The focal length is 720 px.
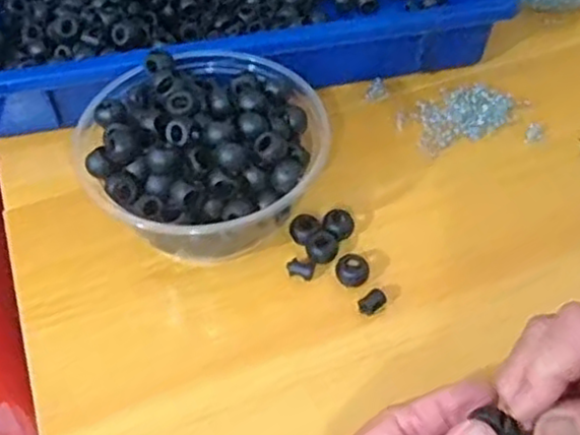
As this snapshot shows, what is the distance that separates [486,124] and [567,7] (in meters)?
0.152

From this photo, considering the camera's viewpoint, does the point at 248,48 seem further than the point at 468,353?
Yes

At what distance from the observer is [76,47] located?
458 mm

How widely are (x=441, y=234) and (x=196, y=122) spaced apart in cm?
15.3

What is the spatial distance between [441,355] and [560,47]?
27.7cm

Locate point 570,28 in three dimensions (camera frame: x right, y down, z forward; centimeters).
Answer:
(20.9, -14.2, 54.2)

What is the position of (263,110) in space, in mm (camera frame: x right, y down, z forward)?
(-14, -58, 389)

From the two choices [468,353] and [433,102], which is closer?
[468,353]

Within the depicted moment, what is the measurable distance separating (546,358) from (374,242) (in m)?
0.153

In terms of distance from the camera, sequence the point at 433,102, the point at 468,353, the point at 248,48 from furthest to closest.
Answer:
the point at 433,102, the point at 248,48, the point at 468,353

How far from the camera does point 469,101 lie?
0.474m

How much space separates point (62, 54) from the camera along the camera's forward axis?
46.5 cm

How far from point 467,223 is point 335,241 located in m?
0.081

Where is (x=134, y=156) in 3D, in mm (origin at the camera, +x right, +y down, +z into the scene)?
(-80, -32, 370)

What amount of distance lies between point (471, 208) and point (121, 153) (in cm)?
20.5

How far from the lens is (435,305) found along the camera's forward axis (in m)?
0.394

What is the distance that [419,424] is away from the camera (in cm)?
30.0

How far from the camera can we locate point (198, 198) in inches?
14.24

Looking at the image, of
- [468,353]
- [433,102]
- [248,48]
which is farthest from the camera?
[433,102]

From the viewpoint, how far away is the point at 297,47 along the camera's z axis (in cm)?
44.7

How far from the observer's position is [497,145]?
0.459 meters

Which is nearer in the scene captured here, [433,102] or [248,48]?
[248,48]

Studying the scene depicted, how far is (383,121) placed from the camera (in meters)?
0.471
